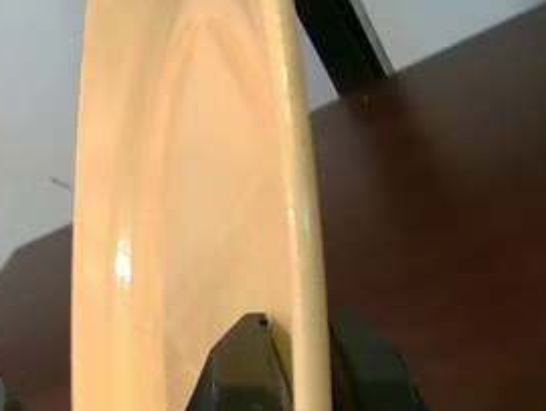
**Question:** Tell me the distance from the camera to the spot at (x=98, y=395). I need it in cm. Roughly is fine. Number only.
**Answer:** 21

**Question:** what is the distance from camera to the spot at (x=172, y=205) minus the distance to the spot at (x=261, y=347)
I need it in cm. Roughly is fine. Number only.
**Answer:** 9

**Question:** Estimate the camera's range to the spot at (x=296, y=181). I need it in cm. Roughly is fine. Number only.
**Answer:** 7

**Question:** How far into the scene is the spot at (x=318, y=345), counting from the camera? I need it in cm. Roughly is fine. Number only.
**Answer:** 7

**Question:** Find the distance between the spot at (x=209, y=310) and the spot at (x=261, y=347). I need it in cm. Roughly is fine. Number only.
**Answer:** 7

